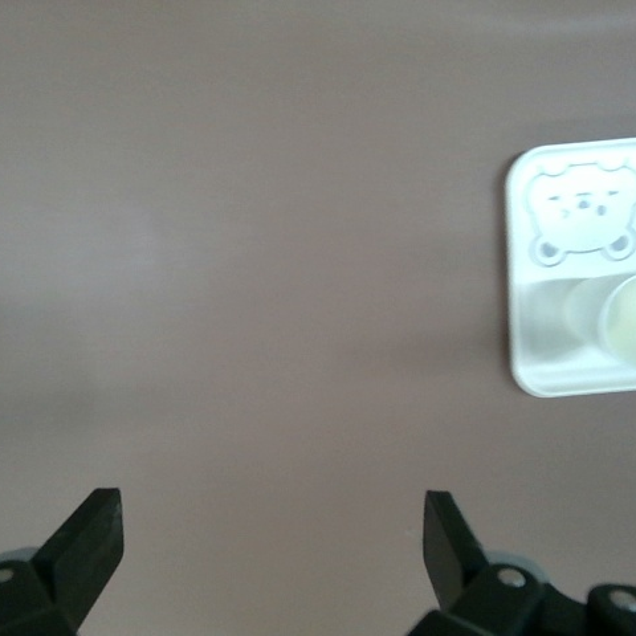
fingertips to the cup along approach axis - 254 millimetres.
the cup horizontal offset from tool tip - 250 millimetres to the right.
